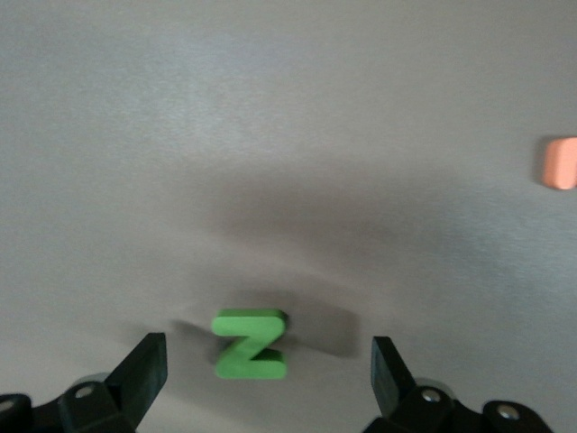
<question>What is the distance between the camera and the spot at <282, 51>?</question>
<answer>Looks like 5.6 inches.</answer>
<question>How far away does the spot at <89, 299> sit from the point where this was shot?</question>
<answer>6.3 inches or so.</answer>
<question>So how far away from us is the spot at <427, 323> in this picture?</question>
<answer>Approximately 6.1 inches.</answer>
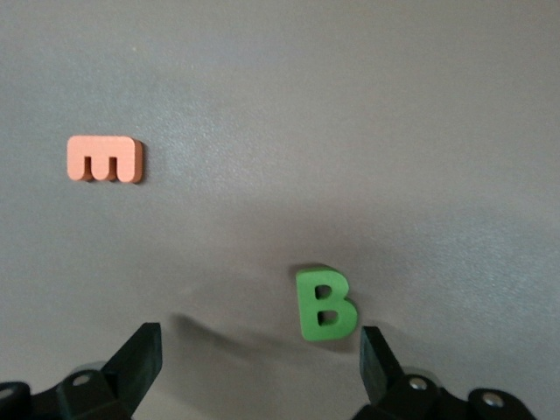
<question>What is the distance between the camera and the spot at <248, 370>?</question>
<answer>Looks like 6.3 inches.</answer>
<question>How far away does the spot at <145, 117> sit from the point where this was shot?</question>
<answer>6.1 inches or so.</answer>
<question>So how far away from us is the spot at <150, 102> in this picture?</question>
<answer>Approximately 6.1 inches.</answer>
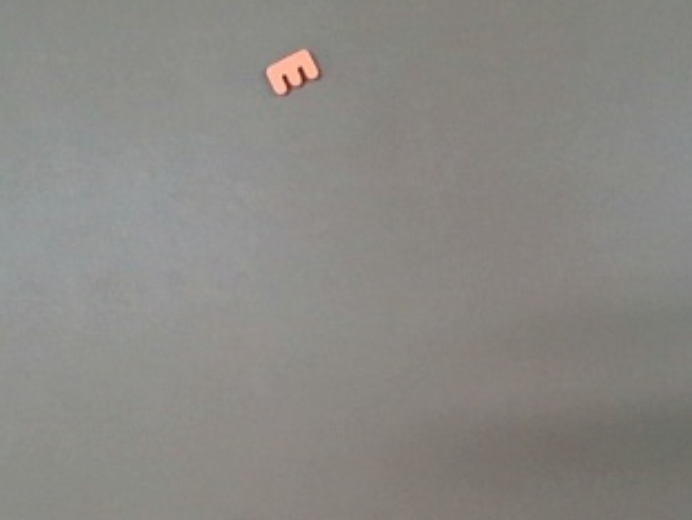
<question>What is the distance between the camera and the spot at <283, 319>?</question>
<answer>Looks like 23.4 inches.</answer>
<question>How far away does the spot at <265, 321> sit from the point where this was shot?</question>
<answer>23.4 inches or so.</answer>
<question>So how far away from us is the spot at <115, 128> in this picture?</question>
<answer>Approximately 23.5 inches.</answer>
